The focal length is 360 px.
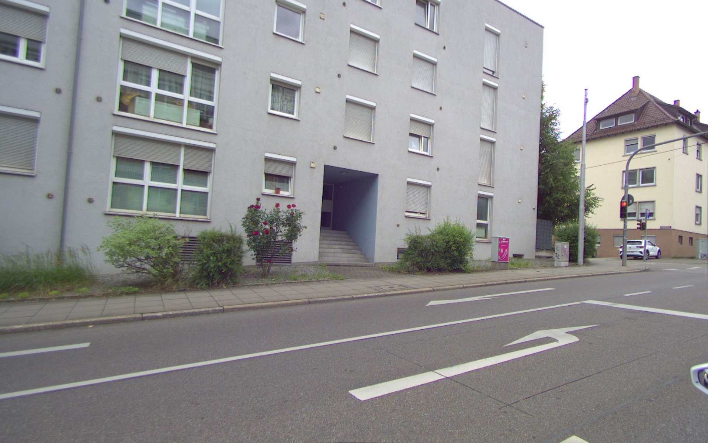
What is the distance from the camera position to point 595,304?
7.71 metres

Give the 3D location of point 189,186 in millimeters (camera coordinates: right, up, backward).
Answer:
(-5301, 1132, -11526)

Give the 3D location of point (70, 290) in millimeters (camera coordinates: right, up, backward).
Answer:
(-6363, -1416, -8075)

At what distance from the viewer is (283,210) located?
10.6m

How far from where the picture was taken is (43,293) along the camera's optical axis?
7606 millimetres

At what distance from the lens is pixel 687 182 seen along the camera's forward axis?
33058 millimetres

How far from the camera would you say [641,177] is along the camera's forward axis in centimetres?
3566

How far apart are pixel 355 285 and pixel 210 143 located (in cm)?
649

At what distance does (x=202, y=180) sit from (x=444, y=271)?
28.6 feet

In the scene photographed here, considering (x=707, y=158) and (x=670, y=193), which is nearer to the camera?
(x=670, y=193)

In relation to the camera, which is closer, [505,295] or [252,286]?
[505,295]

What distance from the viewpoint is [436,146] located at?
16672 mm

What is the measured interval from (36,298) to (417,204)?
1303 centimetres

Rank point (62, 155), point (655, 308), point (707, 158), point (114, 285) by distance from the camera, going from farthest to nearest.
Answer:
1. point (707, 158)
2. point (62, 155)
3. point (114, 285)
4. point (655, 308)

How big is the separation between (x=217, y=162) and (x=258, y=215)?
220 cm

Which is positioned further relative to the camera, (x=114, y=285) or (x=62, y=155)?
(x=62, y=155)

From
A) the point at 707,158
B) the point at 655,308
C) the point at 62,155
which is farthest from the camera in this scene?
the point at 707,158

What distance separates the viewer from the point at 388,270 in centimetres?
1272

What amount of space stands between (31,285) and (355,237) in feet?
35.6

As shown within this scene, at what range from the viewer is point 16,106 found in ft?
30.5

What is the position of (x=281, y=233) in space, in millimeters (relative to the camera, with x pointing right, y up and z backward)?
(-2377, -281, -11539)

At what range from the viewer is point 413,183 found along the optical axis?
53.0ft

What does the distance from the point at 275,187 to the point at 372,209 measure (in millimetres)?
4254
